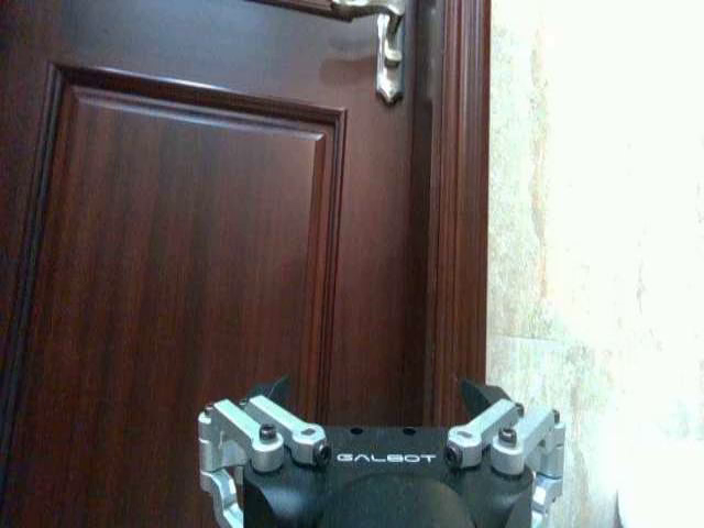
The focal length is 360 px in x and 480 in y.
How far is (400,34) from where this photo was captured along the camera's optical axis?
604mm

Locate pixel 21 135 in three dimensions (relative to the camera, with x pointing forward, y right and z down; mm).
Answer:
(514, -480, -143)

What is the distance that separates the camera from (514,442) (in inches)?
5.24

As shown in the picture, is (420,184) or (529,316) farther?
(420,184)

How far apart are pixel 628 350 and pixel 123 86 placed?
2.604 ft

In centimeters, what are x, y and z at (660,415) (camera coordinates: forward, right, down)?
(50.4, 42.4, 15.3)

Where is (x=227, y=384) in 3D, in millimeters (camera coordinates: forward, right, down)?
(528, -191, 127)

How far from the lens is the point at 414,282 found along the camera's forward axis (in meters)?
0.530

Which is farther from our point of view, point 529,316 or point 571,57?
point 571,57

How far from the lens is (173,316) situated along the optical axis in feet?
1.718

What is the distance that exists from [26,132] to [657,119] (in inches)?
36.83

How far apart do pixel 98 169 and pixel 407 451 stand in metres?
0.580

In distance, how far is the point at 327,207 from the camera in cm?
57.2

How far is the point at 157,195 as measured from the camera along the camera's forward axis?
1.756 feet

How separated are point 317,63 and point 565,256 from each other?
0.441 meters

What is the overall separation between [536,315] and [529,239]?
79mm

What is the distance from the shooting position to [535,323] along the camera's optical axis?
491 mm

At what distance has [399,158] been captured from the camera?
59.5 cm

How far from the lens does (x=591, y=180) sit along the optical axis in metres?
0.527

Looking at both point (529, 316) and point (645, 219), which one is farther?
point (645, 219)

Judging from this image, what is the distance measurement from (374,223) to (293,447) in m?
0.457
